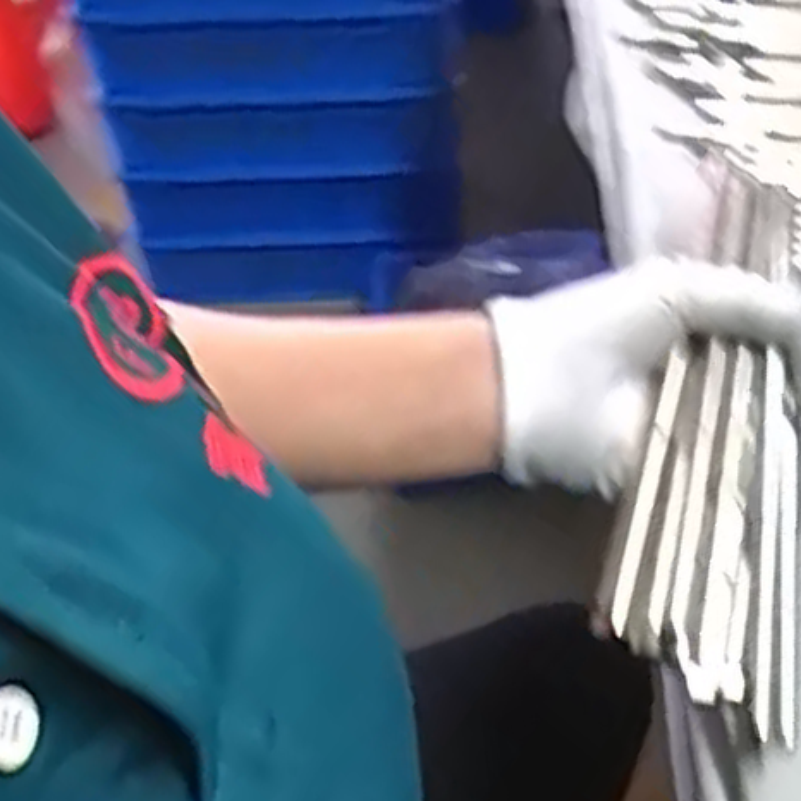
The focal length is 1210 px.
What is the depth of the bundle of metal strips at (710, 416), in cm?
43.0
